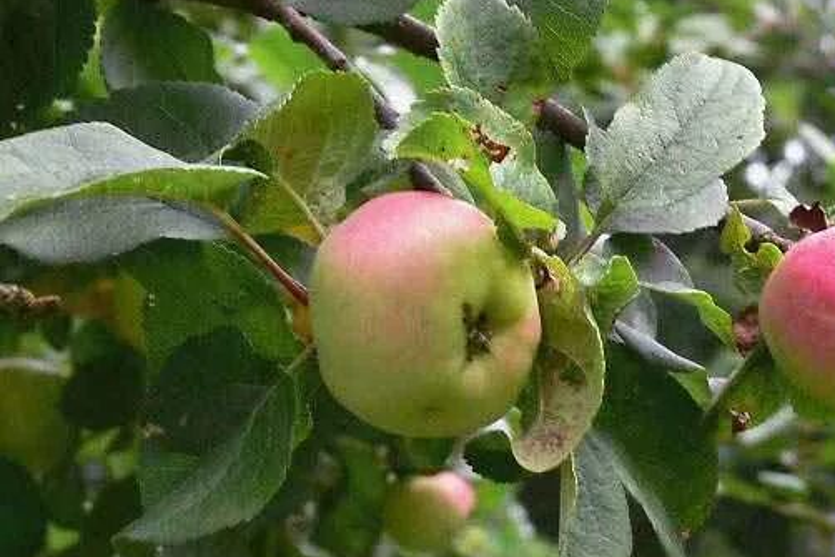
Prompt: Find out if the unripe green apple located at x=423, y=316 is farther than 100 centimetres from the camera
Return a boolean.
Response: False

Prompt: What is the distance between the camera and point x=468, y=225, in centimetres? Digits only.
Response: 54

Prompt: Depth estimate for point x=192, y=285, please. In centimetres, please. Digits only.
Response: 60

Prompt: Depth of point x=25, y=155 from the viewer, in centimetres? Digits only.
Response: 52

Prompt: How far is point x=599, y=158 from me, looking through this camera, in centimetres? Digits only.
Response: 59

